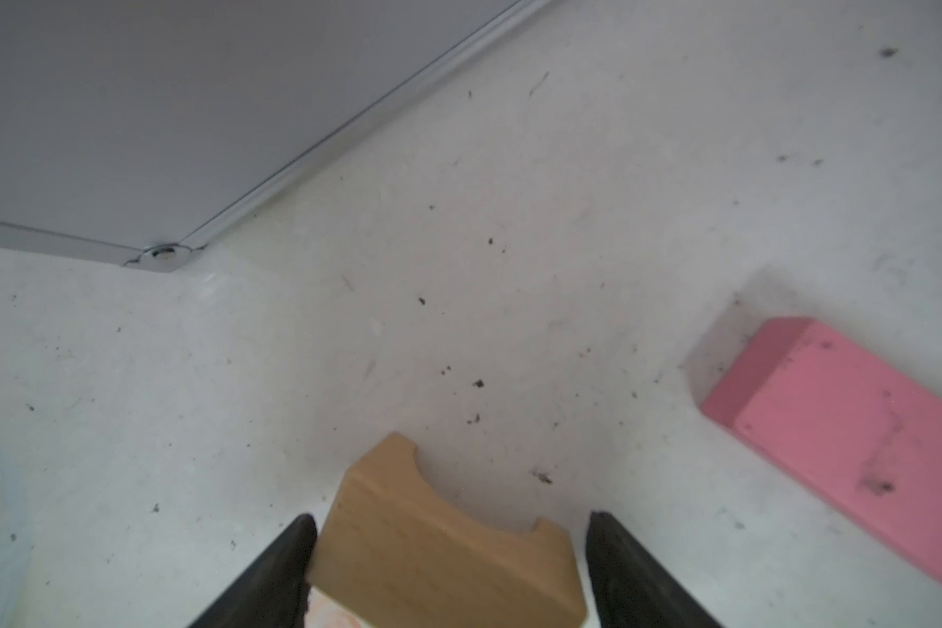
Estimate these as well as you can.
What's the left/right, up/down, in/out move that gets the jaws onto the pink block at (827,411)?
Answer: It's 3.3 inches to the right, 1.5 inches up and 0.0 inches back.
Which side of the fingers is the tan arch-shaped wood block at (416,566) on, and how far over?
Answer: 0.3 inches to the left.
